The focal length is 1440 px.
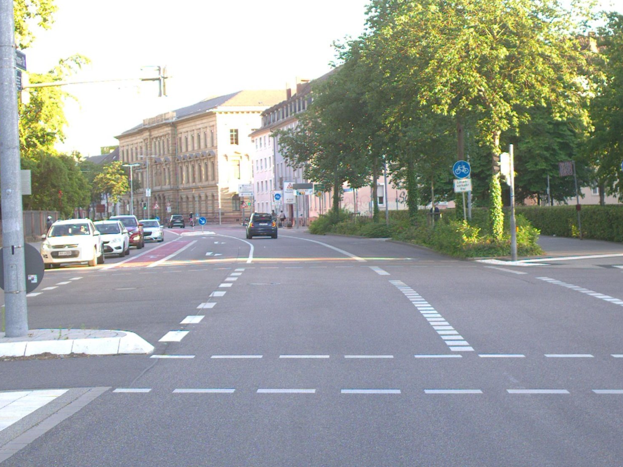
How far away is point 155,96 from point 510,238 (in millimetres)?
11537

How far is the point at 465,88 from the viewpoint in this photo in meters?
43.4

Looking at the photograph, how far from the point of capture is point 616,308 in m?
21.7

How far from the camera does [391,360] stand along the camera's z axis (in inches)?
586

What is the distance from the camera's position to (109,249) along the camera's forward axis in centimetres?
4986

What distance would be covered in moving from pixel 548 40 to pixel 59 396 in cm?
3129

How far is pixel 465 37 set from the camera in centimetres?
4194

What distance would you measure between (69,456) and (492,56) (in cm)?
3495

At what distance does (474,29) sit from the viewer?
4453 cm

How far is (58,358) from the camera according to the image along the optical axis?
50.5ft

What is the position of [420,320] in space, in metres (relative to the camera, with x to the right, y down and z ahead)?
(1.54, 1.21, 20.28)

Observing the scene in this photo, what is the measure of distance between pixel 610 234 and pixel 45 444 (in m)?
45.9

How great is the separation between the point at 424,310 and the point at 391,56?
75.7ft

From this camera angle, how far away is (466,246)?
47.1m

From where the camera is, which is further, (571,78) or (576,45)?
(571,78)

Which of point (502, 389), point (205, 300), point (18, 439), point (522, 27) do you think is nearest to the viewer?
point (18, 439)

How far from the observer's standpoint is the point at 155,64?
41.7m

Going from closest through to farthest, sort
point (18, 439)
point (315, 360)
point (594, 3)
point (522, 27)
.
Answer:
point (18, 439) → point (315, 360) → point (594, 3) → point (522, 27)

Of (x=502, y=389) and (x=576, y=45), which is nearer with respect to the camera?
(x=502, y=389)

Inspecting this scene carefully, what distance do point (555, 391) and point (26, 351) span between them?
6.09 metres

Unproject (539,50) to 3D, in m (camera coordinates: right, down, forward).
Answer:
(6.57, -5.23, 41.24)

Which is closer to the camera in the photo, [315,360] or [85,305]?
[315,360]

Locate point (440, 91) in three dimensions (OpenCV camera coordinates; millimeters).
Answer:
(3887, -4241, 43222)
